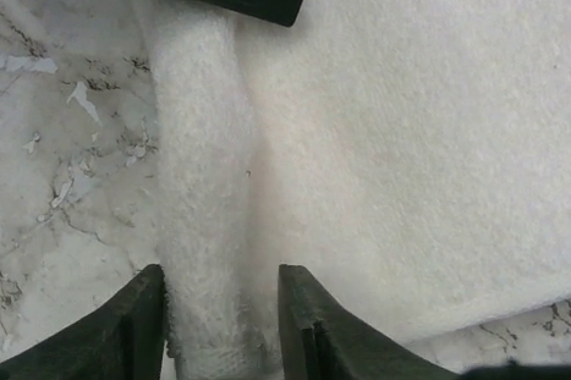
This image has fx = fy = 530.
fingertips to the plain white textured towel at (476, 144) along approach axis ... 3.7 centimeters.
the plain white textured towel offset from gripper (L/R) ... Right by 7.7 centimeters.
